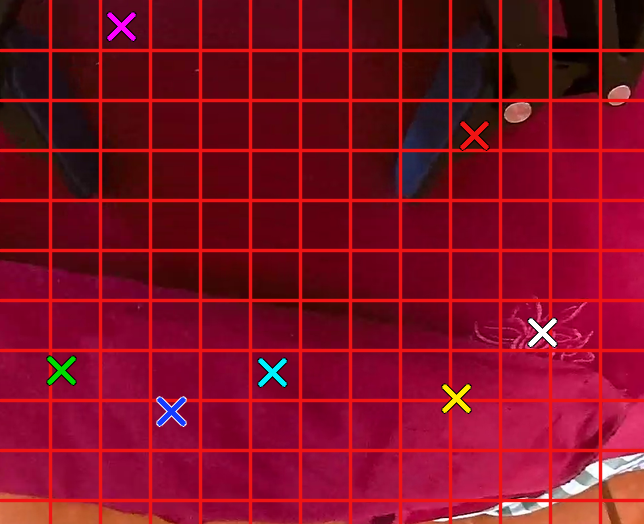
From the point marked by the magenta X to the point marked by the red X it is 3.4 in.
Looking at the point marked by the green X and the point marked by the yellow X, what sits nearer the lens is the point marked by the green X.
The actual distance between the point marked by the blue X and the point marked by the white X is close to 6.2 in.
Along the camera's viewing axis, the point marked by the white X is 6.4 in out.
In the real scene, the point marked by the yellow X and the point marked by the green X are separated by 5.9 in, point to point.
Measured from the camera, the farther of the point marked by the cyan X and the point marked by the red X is the point marked by the cyan X.
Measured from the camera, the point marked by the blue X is 5.1 in away.
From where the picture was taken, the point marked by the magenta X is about 3.1 in away.
